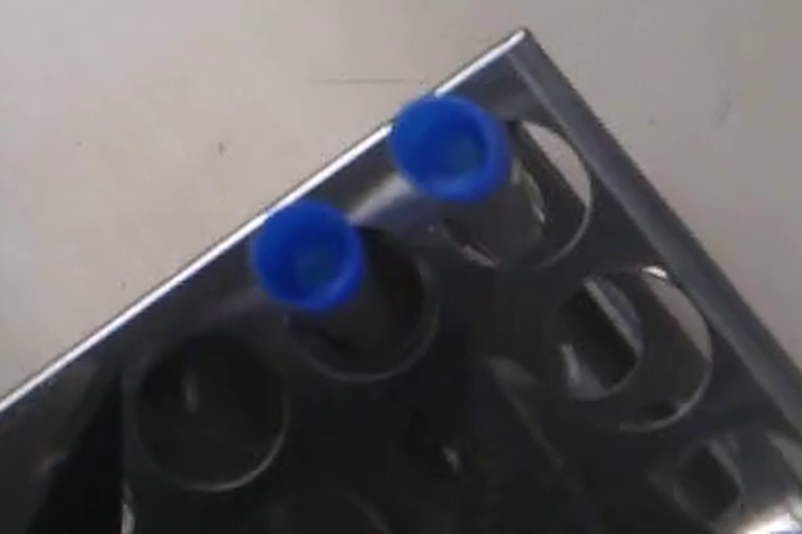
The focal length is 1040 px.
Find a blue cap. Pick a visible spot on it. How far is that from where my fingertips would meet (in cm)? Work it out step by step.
Where the fingertips would meet: at (294, 434), depth ≈ 12.0 cm
Blue cap: at (304, 248), depth ≈ 11.8 cm
Ahead = object depth - fingertip depth = 11.8 - 12.0 = -0.2 cm
Right of the fingertips ≈ 0.1 cm
Down from the fingertips ≈ -2.2 cm
Distance = √(ahead² + right² + down²) = √((-0.2)² + 0.1² + (-2.2)²) = 2.2 cm
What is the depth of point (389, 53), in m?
0.237
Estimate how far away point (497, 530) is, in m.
0.102
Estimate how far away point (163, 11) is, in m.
0.243
